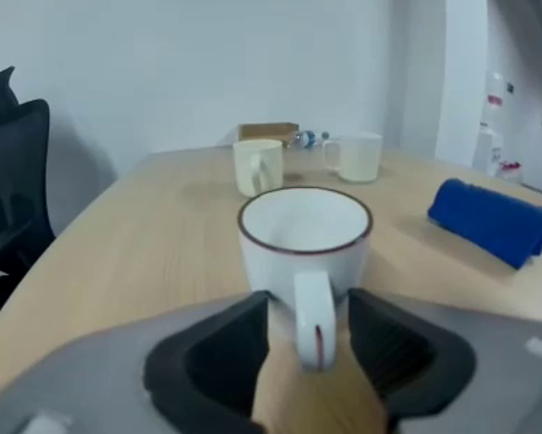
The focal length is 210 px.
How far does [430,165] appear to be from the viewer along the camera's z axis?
20.06 inches

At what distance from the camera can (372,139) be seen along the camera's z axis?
0.361 m

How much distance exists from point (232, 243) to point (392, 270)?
18.4cm

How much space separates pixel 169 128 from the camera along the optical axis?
0.763 metres

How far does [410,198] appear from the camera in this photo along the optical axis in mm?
330

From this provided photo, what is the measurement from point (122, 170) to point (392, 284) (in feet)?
3.250

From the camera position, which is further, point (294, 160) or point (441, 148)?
point (441, 148)

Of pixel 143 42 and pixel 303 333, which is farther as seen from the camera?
pixel 143 42

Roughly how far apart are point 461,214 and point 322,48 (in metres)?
0.887

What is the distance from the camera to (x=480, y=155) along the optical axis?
101.6 cm

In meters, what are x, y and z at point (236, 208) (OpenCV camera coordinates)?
(-0.056, -0.013, 0.343)

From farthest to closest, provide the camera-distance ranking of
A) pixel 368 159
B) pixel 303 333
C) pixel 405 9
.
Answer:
1. pixel 405 9
2. pixel 368 159
3. pixel 303 333

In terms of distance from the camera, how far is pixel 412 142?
0.961m

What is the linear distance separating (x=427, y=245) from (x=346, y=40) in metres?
0.980

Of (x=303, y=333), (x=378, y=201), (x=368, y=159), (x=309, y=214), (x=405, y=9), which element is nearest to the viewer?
(x=303, y=333)

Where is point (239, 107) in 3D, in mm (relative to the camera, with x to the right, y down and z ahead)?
(-137, -440, 786)

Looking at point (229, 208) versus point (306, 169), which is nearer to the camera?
point (229, 208)

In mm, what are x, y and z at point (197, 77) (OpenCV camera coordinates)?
(-297, -522, 694)

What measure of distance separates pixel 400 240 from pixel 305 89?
2.662ft

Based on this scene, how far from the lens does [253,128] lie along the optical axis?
0.768 m

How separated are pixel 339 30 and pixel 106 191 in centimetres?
105.7

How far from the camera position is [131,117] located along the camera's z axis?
0.705 metres

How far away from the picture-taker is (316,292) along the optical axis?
10.3cm
